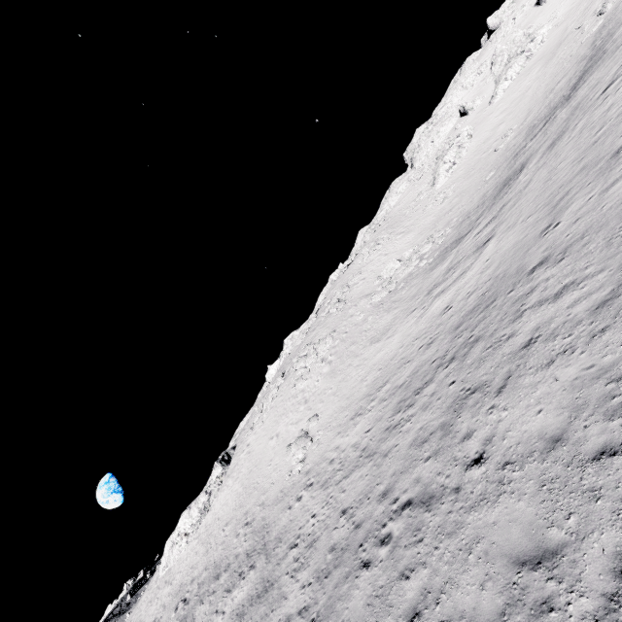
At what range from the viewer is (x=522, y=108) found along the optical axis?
3797cm

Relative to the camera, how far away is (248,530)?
23547 millimetres

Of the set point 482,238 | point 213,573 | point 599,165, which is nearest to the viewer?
point 599,165

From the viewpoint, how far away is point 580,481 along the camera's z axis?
5.93 metres

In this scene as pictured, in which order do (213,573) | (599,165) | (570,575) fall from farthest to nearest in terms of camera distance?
(213,573), (599,165), (570,575)

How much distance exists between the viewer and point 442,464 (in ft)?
32.6

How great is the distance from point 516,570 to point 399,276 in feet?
94.5

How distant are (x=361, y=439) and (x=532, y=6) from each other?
73828 millimetres

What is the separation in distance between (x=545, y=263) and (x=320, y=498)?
52.4ft

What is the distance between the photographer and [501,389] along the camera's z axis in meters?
9.77

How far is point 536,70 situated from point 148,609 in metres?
78.8

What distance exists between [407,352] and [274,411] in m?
22.1

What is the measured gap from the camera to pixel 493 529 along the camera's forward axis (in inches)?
270

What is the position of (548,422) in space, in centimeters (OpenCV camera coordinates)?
(571, 268, 748)

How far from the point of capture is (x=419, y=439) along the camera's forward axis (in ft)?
40.1

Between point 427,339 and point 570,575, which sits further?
point 427,339

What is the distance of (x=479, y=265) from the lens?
61.7ft

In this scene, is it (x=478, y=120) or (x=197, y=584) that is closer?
(x=197, y=584)

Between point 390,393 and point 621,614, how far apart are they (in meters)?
14.2

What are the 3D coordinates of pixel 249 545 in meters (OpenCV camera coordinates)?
(-4.28, 16.27, 21.56)

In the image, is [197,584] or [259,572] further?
[197,584]

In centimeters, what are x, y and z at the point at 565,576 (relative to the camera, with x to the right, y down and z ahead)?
(419, 439, 513)

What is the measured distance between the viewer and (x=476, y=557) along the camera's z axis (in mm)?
6762
